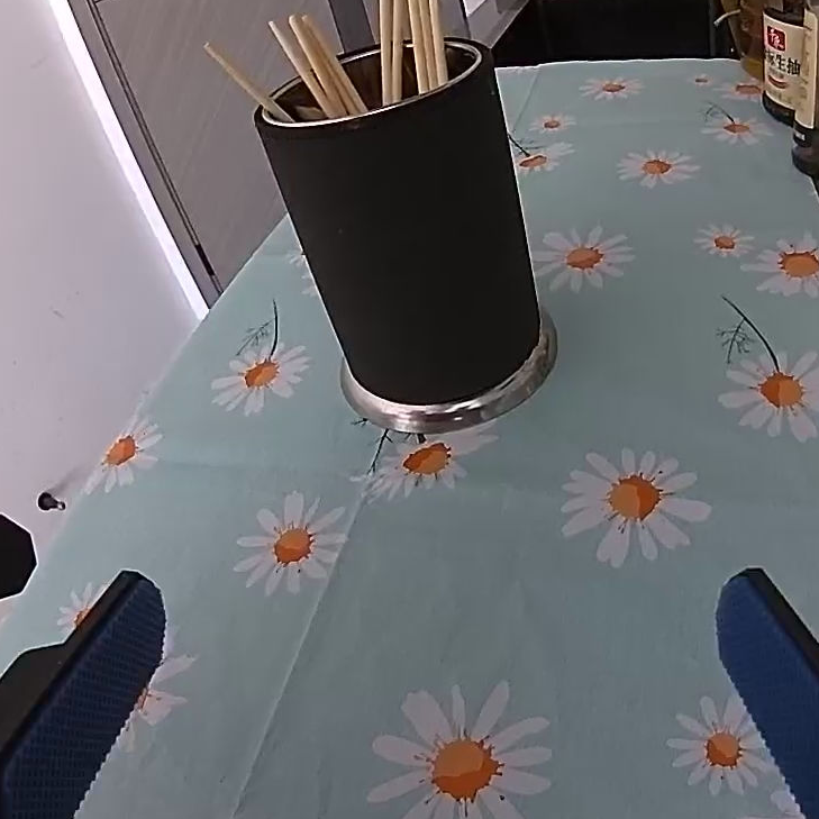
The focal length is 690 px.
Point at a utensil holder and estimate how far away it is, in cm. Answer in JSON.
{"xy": [402, 199], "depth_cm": 26.7}
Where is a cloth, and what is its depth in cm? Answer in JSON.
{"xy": [440, 812], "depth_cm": 20.8}
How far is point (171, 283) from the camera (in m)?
1.856
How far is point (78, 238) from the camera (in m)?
1.530
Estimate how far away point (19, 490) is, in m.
1.417
